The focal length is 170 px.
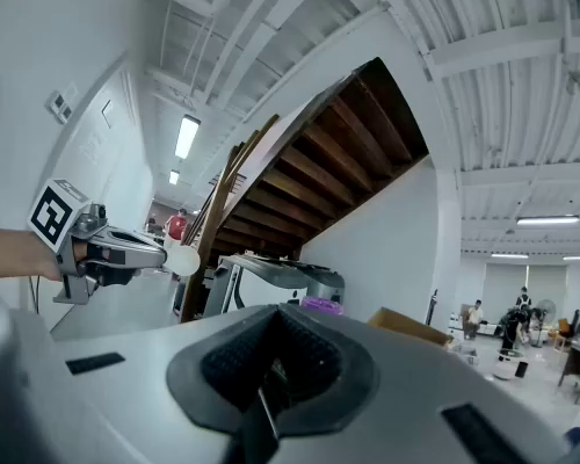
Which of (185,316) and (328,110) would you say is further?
(185,316)

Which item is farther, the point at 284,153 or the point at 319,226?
the point at 319,226

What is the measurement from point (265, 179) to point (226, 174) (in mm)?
758

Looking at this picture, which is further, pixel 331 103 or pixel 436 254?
pixel 436 254

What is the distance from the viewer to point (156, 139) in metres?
2.358

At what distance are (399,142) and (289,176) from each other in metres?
1.137

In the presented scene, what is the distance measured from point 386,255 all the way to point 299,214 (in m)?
1.085

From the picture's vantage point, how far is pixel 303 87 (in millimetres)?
1072

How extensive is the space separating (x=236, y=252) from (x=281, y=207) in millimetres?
997

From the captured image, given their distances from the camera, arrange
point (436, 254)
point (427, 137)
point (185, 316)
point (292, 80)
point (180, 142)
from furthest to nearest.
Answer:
point (180, 142) → point (185, 316) → point (436, 254) → point (427, 137) → point (292, 80)

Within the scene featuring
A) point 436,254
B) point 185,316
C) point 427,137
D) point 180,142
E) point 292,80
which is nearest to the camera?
point 292,80

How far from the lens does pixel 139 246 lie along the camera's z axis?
0.188 m

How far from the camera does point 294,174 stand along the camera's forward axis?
165.9 cm

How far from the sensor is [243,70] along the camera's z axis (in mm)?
953

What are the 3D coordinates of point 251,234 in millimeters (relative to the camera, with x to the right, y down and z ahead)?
(-502, 41, 2226)

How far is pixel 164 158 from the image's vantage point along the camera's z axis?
309.0cm

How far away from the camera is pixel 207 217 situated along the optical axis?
1.917 m

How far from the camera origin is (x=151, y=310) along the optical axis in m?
1.898

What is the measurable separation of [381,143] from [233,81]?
145.1 centimetres

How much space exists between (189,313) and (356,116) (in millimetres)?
2640

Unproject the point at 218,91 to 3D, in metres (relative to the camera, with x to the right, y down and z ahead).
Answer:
(-0.622, -1.249, 1.199)

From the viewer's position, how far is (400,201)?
172.5 cm

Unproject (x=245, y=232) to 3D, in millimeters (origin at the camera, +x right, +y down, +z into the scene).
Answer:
(-565, 11, 2169)
